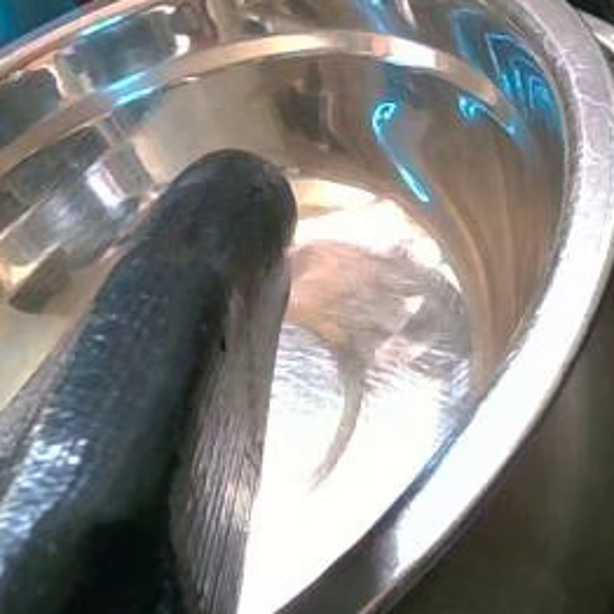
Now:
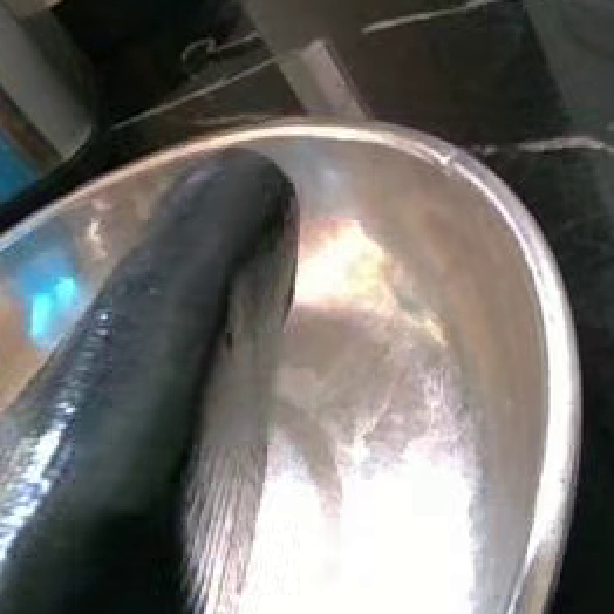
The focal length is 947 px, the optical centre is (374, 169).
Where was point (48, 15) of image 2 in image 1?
out of view
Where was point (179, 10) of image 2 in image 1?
out of view
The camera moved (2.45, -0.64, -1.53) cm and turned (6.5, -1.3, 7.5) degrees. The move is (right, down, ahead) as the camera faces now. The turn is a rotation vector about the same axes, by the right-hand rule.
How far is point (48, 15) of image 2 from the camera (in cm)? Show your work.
Same point in image 1: out of view, so can't triangulate
Estimated depth ~ 34.7 cm
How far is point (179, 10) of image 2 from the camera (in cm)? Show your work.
Same point in image 1: out of view, so can't triangulate
Estimated depth ~ 39.2 cm
